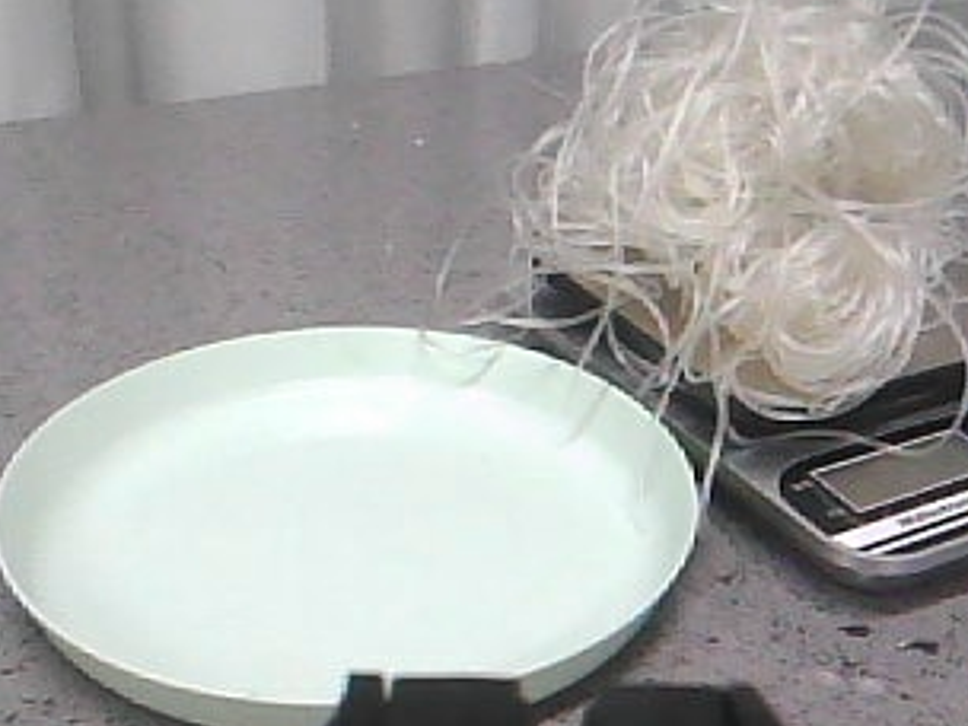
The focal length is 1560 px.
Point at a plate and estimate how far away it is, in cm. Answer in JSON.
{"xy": [272, 517], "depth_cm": 43.5}
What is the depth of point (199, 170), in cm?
68.1
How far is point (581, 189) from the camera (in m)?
0.48
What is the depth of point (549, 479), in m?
0.46
